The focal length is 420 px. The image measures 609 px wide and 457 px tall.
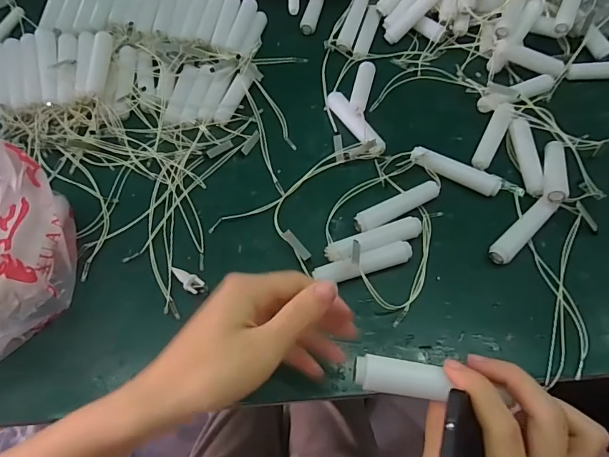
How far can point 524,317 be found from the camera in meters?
0.367

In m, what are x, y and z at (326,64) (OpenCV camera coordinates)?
(0.027, -0.201, 0.520)

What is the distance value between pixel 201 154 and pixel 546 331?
1.180 ft

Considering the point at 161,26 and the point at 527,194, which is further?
the point at 161,26

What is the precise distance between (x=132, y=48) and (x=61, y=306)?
0.315m

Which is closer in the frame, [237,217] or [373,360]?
[373,360]

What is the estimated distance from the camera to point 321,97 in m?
0.493

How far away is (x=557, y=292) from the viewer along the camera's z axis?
376mm

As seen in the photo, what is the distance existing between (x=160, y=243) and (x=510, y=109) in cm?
39.5

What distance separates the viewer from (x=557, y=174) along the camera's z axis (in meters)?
0.411

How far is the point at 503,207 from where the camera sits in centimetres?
42.0

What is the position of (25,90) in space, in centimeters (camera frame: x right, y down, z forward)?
(-29.9, -14.8, 44.7)

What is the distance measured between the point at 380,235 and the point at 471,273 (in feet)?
0.294

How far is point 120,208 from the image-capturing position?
1.358 ft

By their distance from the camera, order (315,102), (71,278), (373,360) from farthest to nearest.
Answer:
(315,102) > (71,278) > (373,360)

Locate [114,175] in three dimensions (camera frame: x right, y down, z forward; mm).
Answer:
(-197, -54, 433)

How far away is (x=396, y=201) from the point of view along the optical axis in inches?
16.02

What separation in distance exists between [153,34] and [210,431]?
1.771 feet

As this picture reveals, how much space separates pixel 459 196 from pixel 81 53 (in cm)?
43.3

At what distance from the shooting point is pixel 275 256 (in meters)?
0.388

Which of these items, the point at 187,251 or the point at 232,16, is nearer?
the point at 187,251

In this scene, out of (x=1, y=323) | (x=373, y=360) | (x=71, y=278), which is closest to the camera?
(x=373, y=360)

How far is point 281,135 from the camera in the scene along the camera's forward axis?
461 mm
